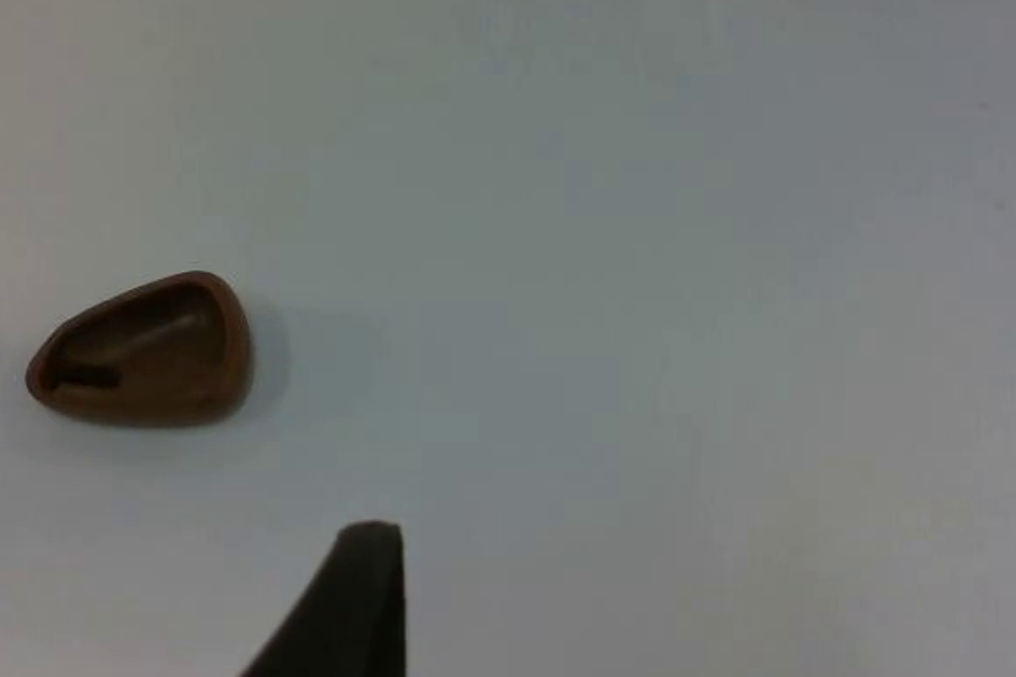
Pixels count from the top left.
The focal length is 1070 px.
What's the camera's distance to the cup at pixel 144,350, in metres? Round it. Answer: ~0.48 metres.
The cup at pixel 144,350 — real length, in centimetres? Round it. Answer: ~9 centimetres.
